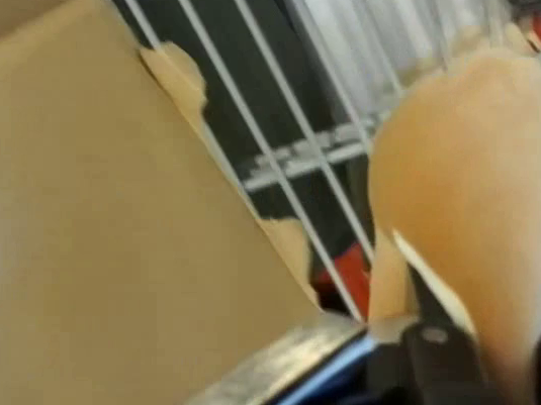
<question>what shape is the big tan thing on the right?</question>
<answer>It's smooth and rounded at the top, like a bulge.</answer>
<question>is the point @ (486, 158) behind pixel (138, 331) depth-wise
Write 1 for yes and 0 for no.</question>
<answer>0</answer>
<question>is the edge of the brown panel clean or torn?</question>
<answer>It's torn and ragged in places.</answer>
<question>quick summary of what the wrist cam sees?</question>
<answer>A blurry, tilted close-up of a plain brown cardboard-like panel on the left, pale wire bars over a dark background, a bit of red behind them, a large rounded tan shape on the right, and metallic and black parts at the bottom.</answer>
